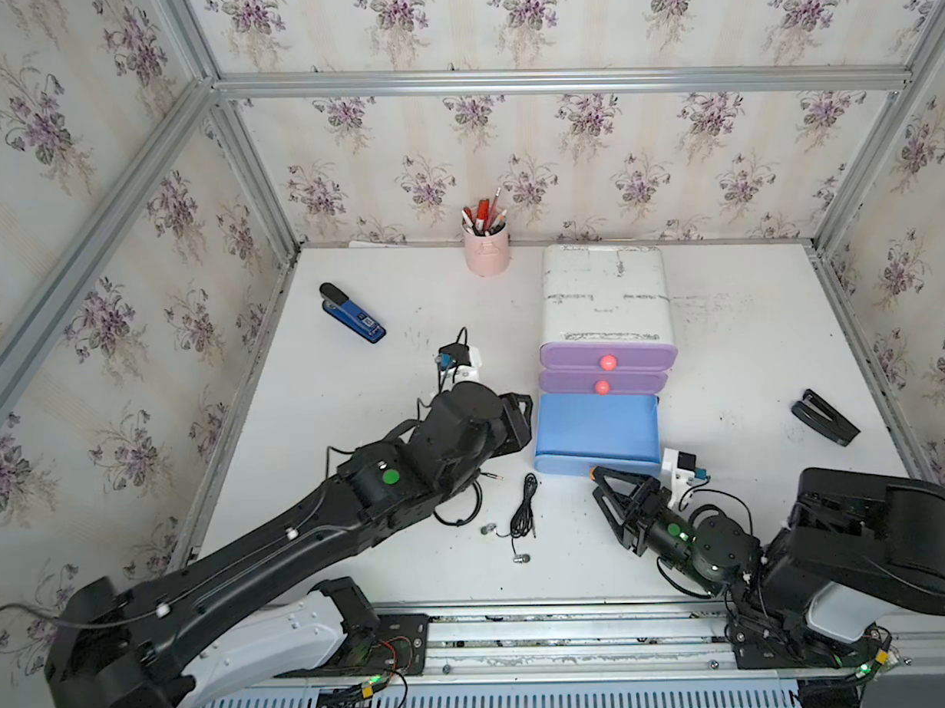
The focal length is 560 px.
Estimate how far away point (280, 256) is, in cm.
123.8
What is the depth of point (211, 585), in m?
0.43
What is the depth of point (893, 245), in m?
1.06
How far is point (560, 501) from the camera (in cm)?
87.6
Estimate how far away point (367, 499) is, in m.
0.51
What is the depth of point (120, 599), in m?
0.41
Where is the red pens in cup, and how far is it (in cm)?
(482, 222), 113.6 cm
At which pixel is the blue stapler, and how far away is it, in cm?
(336, 303), 107.2 cm
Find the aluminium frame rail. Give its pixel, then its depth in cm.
(481, 83), 96.9 cm
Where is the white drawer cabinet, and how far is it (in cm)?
(591, 291), 85.0 cm
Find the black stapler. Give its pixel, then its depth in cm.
(813, 409), 95.3 cm
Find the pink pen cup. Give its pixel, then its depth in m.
(488, 256), 1.136 m
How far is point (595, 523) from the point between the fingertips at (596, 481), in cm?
9.9
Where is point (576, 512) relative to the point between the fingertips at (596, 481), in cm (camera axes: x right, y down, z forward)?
-2.3, 7.1, 7.2
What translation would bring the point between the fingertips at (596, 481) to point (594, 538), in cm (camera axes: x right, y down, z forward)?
0.2, 10.1, 4.5
